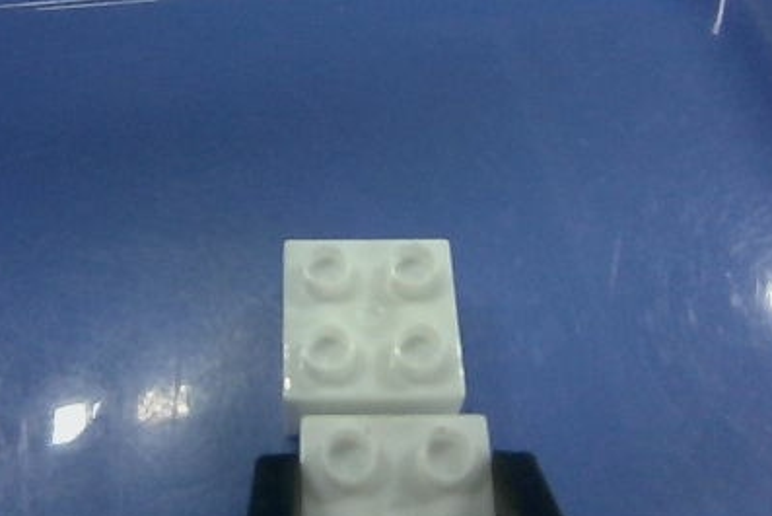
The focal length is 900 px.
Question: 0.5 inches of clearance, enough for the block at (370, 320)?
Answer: no

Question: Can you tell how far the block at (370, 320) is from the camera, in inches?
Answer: approx. 6.4 inches

